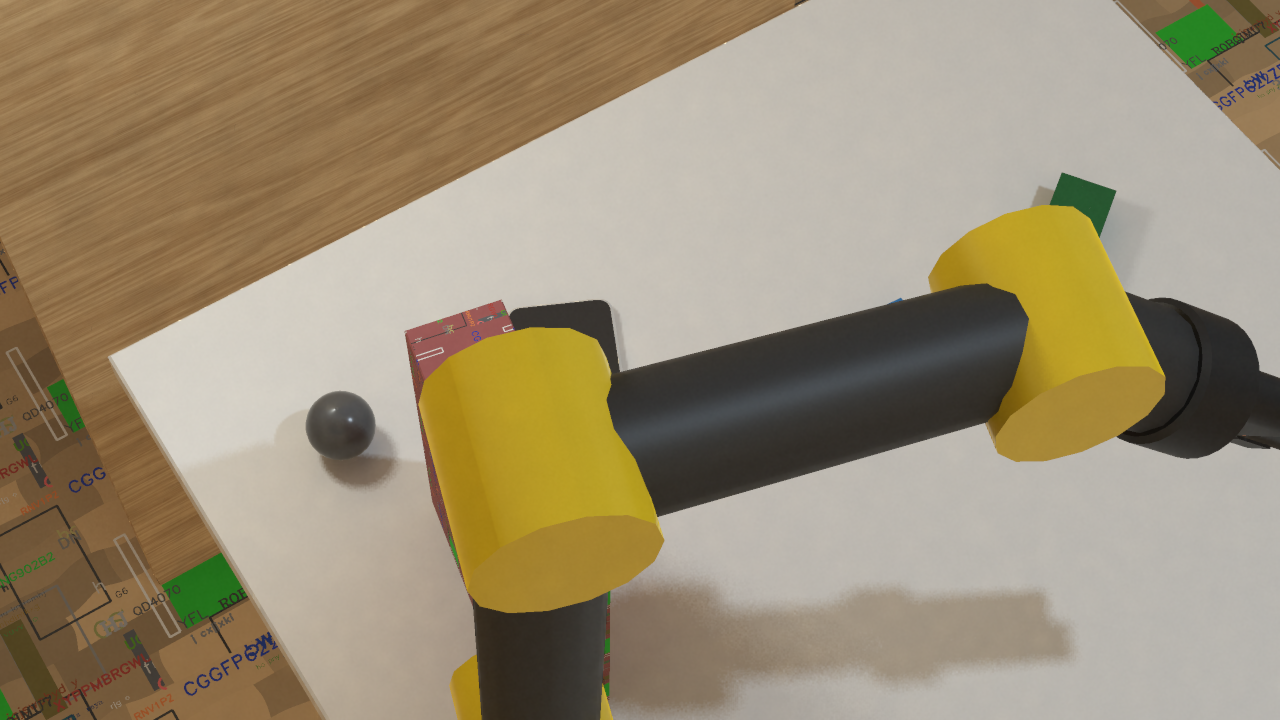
Prompt: What depth does the camera see the surface at <1115, 48> at (metres)? Number only.
Response: 1.51

Prompt: What depth does the camera see the surface at <1100, 219> at (metres)? Number only.
Response: 1.41

Prompt: What depth does the camera see the ball at <340, 425> at (metres)? Number only.
Response: 1.29

Prompt: What depth does the camera see the surface at <11, 624> at (metres)? Number only.
Response: 2.17

Prompt: What depth does the camera see the surface at <209, 159> at (metres)? Number only.
Response: 1.69

Prompt: What depth does the camera see the surface at <833, 263> at (metres)? Number only.
Response: 1.41

Prompt: Pick the nearer of the surface at <1072, 204> and the surface at <231, 286>.
Response: surface at <1072, 204>

Prompt: The surface at <1072, 204> to the ball at <340, 425>, how far (metres)? Number only.
Response: 0.53

